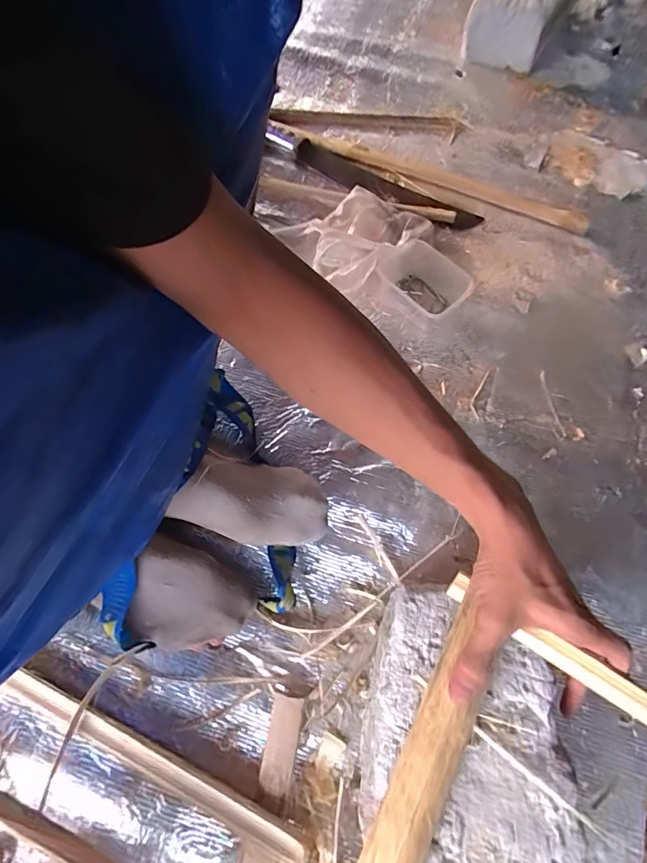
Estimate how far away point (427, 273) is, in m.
0.530
